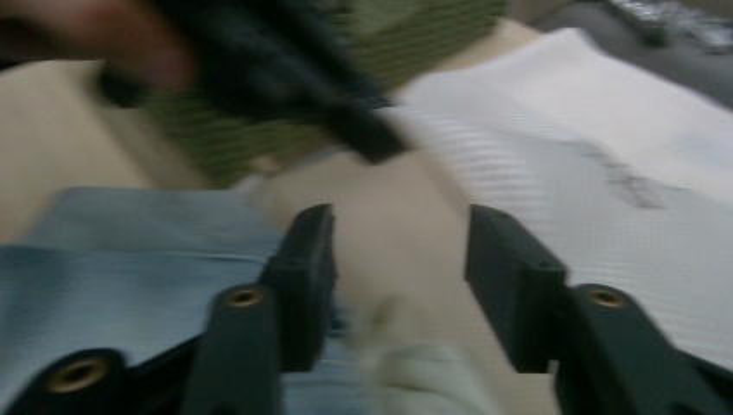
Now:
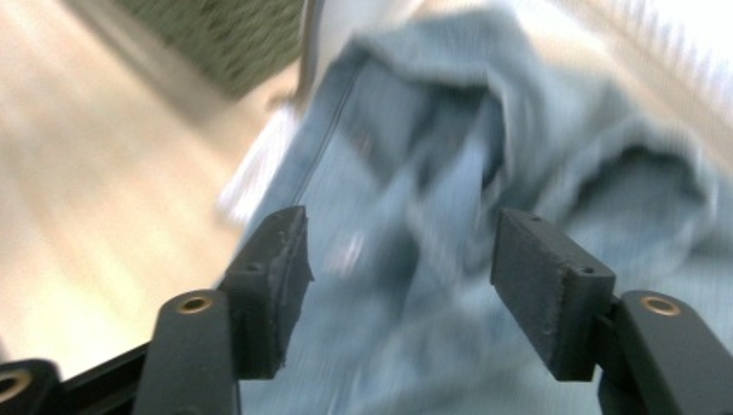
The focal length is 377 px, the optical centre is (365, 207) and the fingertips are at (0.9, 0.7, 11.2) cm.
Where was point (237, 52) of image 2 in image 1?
[225, 153]
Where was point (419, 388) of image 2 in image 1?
out of view
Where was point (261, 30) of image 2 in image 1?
[244, 140]
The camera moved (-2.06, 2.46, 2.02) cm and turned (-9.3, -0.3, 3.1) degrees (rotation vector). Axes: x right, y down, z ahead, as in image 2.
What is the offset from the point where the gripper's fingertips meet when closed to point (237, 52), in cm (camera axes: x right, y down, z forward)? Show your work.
In image 1: (225, 153)
Lens distortion: small
Without the rotation = (225, 153) rotated by (9.3, 0.3, -3.1) degrees = (218, 97)
Disparity in y = 97 − 52 = 45 px
Pixels from centre = 97 − 207 = -110 px
Depth = (focal length × move down − pixels from centre × move ahead) / disparity = (377 × 2.46 − (-110) × 2.02) / 45 = (927.42 − (-222.2)) / 45 = 1149.62 / 45 = 25.5 cm
Right of the camera = (x − centre x) × depth / focal length = (237 − 365) × 25.5 / 377 = -8.7 cm
Down from the camera = (y − centre y) × depth / focal length = (52 − 207) × 25.5 / 377 = -10.5 cm
Offset = (right, down, depth) − fingertips = (-8.7, -10.5, 25.5) − (0.9, 0.7, 11.2) = (-9.6, -11.2, 14.3) cm
Between the fingers? no
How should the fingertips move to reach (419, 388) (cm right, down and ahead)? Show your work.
In image 1: out of view, so can't triangulate
Depth ≈ 15.9 cm
Right of the camera = (x − centre x) × depth / focal length = (419 − 365) × 15.9 / 377 = 2.3 cm
Down from the camera = (y − centre y) × depth / focal length = (388 − 207) × 15.9 / 377 = 7.6 cm
Offset = (right, down, depth) − fingertips = (2.3, 7.6, 15.9) − (0.9, 0.7, 11.2) = (1.4, 6.9, 4.7) cm
Between the fingers? no
